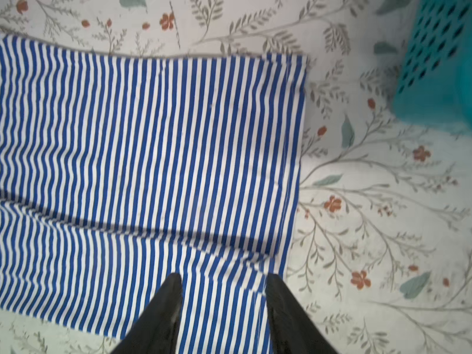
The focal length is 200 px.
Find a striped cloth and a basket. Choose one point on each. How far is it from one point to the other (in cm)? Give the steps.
Striped cloth: pixel (120, 168), depth ≈ 21.8 cm
Basket: pixel (447, 96), depth ≈ 11.3 cm
Offset across the image ≈ 24.5 cm
Depth offset = 21.8 − 11.3 = 10.5 cm
Straight-line distance = √(offset across the image² + depth offset²) = √(24.5² + 10.5²) = 26.7 cm
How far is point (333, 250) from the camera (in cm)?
19.9
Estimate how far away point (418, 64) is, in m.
0.151
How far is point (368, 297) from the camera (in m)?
0.197
